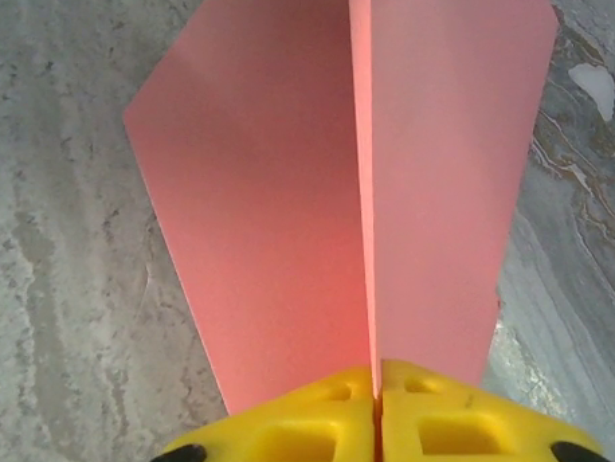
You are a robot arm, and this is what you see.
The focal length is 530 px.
How far must the jaws travel forward to reach the level of the pink paper at (457,96)? Measure in centimetres. Tell me briefly. -> Still 7.3cm.
is the pink paper at (457,96) left of the jaws -> No.
